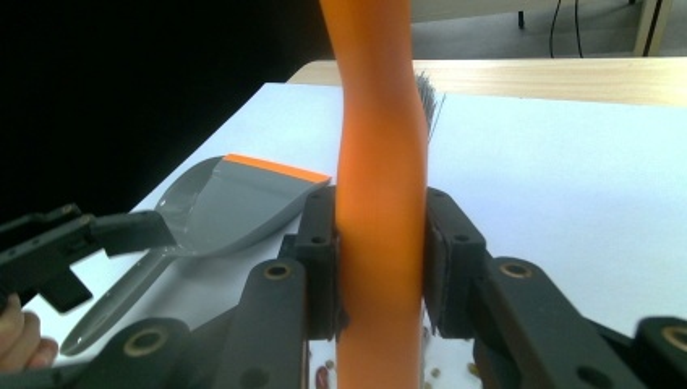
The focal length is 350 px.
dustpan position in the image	<226, 208>
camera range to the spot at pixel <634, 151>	0.261 metres.
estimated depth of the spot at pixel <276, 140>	0.454 metres.
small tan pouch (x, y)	Not found.
